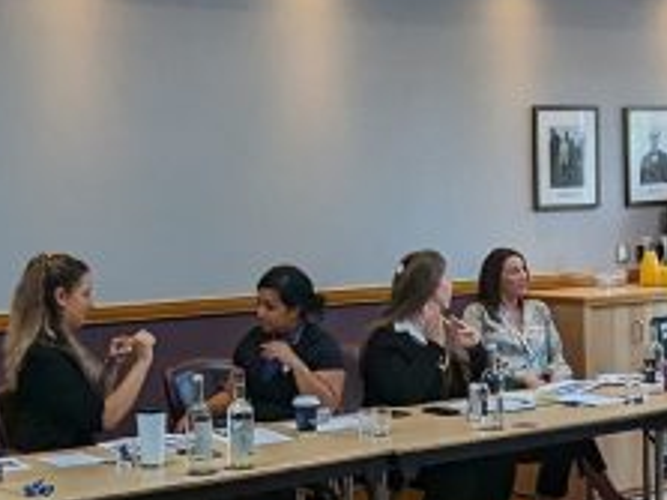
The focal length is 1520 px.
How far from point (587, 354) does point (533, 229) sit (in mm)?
858

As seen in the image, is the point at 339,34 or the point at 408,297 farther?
the point at 339,34

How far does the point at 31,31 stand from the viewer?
6.13 metres

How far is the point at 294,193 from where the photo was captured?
6.86 m

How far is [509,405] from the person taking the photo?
17.7 feet

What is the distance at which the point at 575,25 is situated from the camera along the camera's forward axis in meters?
7.90

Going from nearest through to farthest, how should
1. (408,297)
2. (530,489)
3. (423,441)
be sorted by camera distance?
(423,441), (408,297), (530,489)

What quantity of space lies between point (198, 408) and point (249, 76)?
261 centimetres

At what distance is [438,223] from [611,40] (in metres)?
1.54

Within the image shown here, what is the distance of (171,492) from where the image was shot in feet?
13.5

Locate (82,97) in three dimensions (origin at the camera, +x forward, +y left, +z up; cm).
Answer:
(626, 103, 62)

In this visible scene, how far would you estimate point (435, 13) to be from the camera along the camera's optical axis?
7.33 meters

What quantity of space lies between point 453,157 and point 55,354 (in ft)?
9.95

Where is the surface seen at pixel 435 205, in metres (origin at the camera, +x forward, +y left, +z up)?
(7.32, -0.49, 0.21)

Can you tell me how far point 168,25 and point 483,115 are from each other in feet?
5.84

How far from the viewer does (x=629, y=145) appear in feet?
26.5

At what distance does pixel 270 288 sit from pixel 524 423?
1040 millimetres

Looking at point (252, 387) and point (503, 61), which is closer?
point (252, 387)

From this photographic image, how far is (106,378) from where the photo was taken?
526 cm

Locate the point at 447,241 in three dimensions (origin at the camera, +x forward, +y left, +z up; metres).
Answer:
(7.38, -0.55, 0.04)

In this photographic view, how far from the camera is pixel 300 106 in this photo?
270 inches

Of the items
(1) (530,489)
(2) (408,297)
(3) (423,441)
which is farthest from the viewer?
(1) (530,489)
